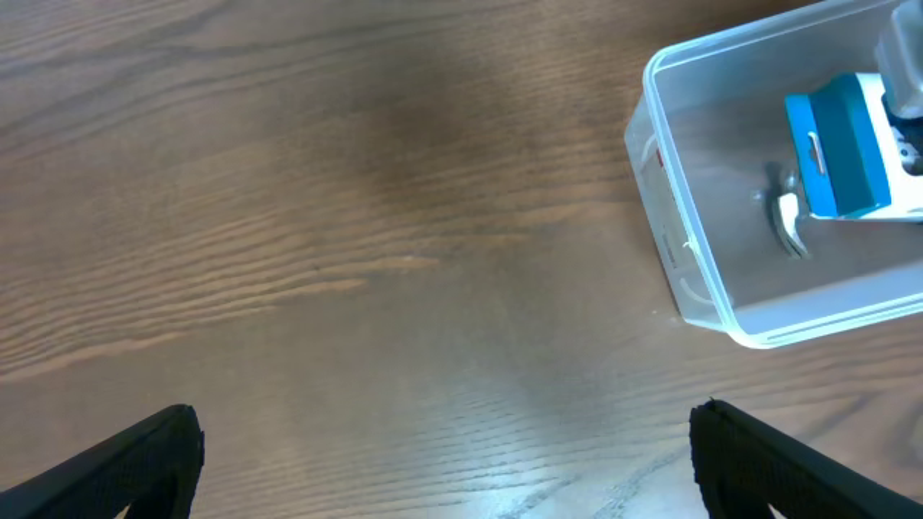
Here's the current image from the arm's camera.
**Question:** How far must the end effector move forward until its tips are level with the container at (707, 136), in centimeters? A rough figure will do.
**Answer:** 31cm in the pointing direction.

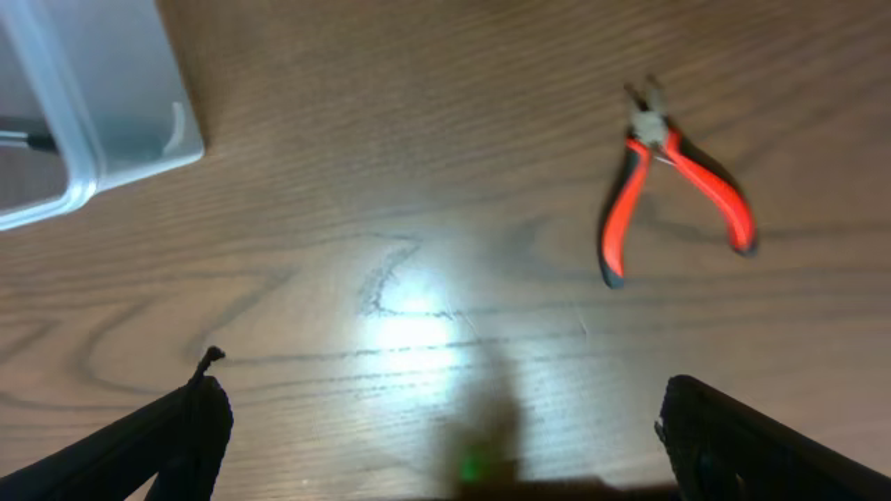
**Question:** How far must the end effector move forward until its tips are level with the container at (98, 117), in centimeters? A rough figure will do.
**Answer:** 12cm in the pointing direction.

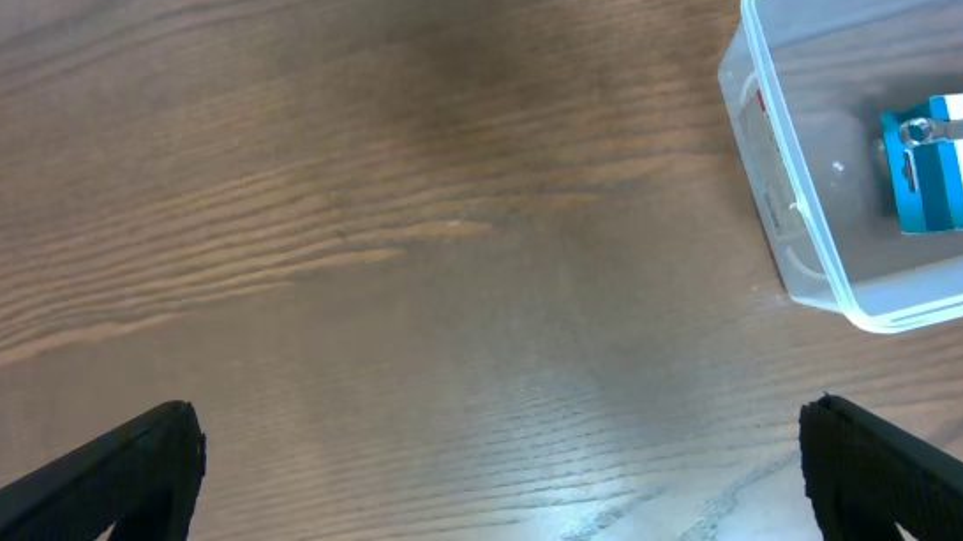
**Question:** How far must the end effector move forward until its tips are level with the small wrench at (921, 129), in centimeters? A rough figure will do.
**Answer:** 25cm in the pointing direction.

